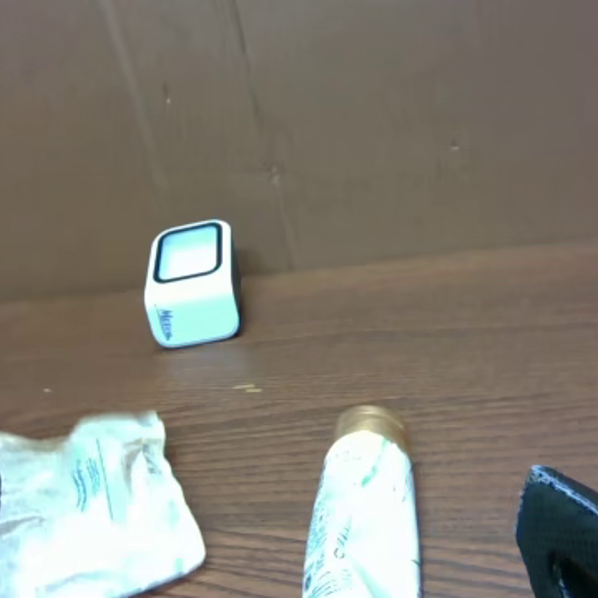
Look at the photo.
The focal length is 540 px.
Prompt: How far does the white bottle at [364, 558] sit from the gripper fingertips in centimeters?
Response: 17.4 cm.

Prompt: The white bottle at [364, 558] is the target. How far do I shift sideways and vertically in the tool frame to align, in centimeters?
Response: Right 4.9 cm, down 13.5 cm.

